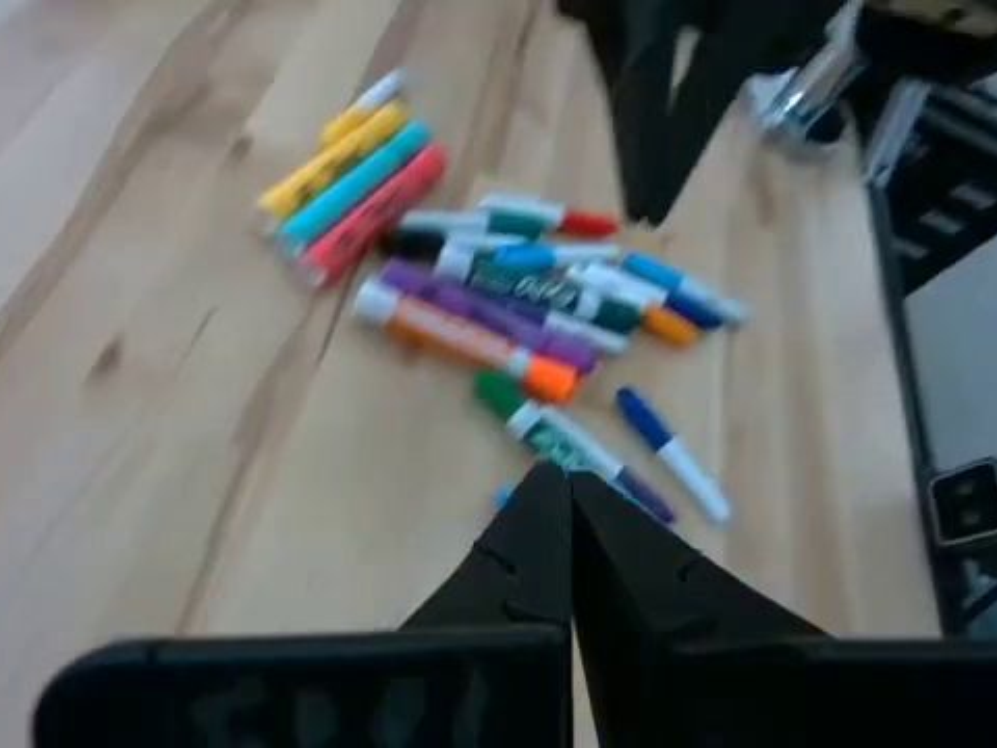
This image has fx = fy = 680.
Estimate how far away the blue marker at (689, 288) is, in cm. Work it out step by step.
Physical size ≈ 8.5 cm
Endpoints: (629, 258), (745, 317)
Apparent size = √((745 - 629)² + (317 - 258)²) = 130 px
Depth = focal length · physical size / apparent size = 680 · 8.5 / 130 = 44.5 cm
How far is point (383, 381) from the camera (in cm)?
32.7
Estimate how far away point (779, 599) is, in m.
0.343
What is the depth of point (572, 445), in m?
0.329
